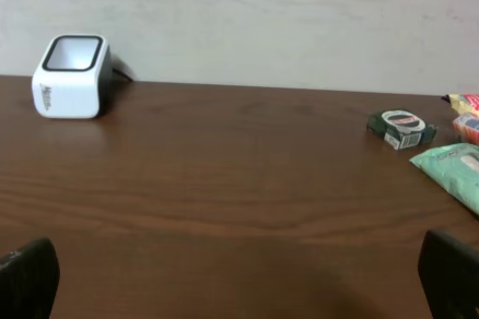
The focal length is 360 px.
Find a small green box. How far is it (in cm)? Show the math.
Position in the image: (396, 125)
Edge pixels: (374, 114), (426, 143)
Apparent size = sqrt((426 - 374)^2 + (143 - 114)^2) = 60 px
True size: about 7.5 cm
Depth = focal length * true size / apparent size = 360 * 7.5 / 60 = 45.0 cm
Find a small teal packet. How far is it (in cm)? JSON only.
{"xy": [467, 173], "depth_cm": 37.4}
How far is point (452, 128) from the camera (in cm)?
50.5
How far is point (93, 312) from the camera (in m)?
0.255
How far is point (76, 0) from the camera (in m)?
0.559
